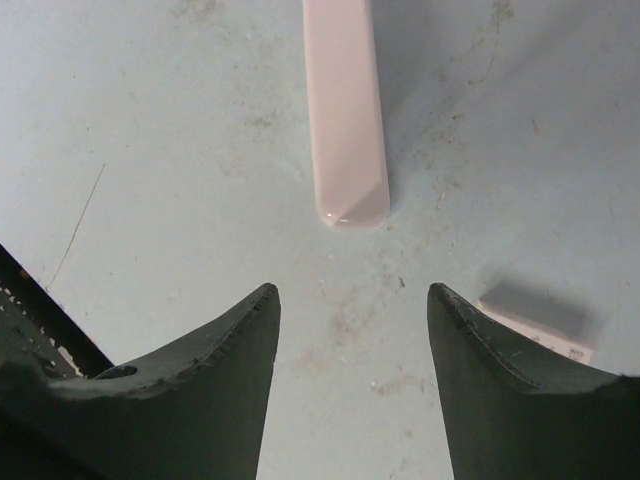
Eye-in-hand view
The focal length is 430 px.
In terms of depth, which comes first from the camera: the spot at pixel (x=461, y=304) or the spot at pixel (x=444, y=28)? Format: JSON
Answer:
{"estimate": "spot at pixel (x=461, y=304)"}
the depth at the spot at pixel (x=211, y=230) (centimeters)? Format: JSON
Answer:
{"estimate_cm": 22.6}
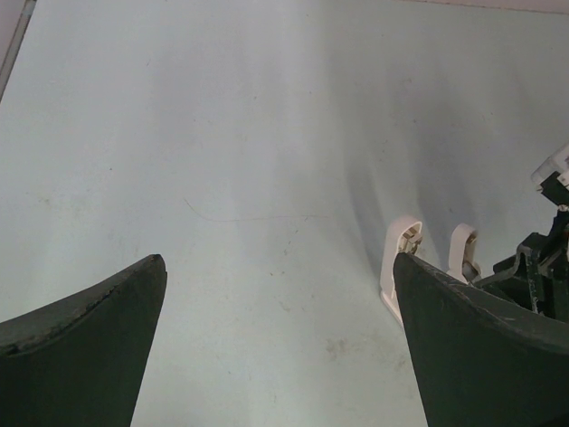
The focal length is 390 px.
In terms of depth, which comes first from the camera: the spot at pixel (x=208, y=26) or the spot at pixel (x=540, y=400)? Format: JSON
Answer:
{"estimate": "spot at pixel (x=540, y=400)"}
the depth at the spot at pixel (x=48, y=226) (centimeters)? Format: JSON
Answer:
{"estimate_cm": 41.0}
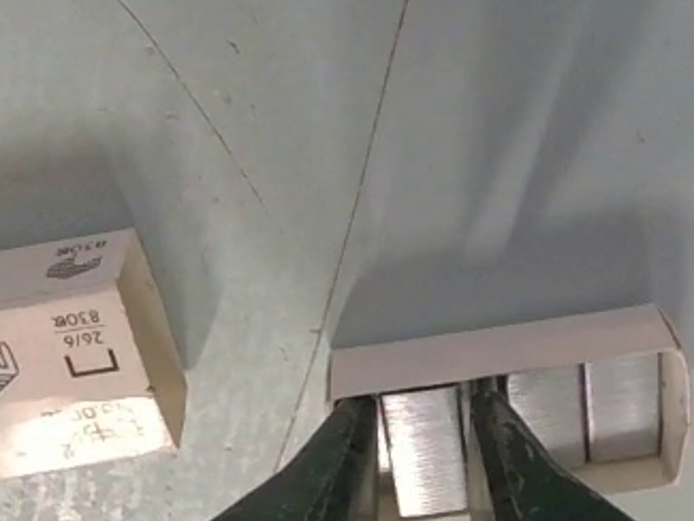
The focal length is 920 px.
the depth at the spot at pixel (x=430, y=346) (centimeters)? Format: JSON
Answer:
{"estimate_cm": 14.9}
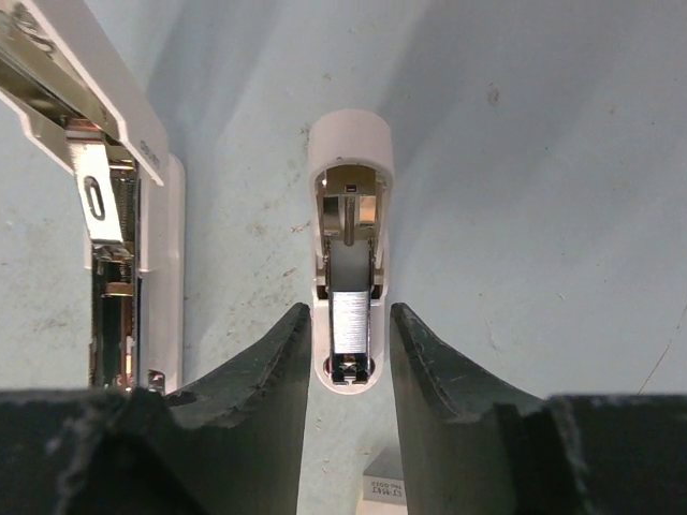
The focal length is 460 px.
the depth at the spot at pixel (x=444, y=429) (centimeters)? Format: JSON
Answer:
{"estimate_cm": 7.5}
